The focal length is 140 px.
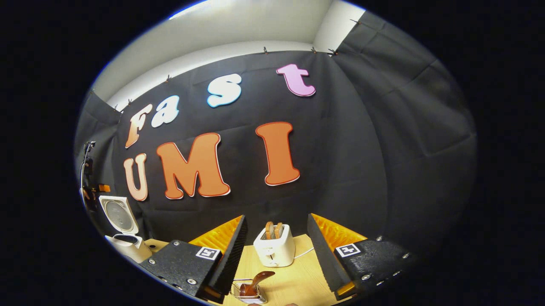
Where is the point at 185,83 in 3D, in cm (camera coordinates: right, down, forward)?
(-58.7, -54.1, 62.6)

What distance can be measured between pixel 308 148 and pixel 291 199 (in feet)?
0.935

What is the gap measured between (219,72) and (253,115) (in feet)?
1.529

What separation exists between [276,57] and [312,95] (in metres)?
0.477

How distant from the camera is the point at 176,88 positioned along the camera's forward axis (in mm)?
612

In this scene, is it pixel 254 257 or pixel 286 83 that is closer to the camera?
pixel 254 257

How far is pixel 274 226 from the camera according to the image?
0.545 meters

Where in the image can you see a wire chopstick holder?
(249,293)

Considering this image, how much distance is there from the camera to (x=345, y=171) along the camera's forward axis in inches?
23.61

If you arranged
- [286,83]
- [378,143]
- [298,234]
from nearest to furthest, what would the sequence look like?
1. [378,143]
2. [298,234]
3. [286,83]

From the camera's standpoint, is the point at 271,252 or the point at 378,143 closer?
the point at 271,252

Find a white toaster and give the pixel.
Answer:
(274, 248)

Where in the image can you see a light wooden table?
(294, 278)

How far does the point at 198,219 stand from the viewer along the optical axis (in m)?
0.523

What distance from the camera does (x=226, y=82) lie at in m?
0.659

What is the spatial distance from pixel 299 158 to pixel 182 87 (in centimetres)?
86.3

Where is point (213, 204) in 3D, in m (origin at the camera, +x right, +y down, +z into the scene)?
(-0.277, 0.253, 0.541)

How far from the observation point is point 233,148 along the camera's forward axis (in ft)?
1.884

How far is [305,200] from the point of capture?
0.618 metres

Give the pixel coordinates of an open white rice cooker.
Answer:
[127,246]

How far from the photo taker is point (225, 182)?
1.813 ft
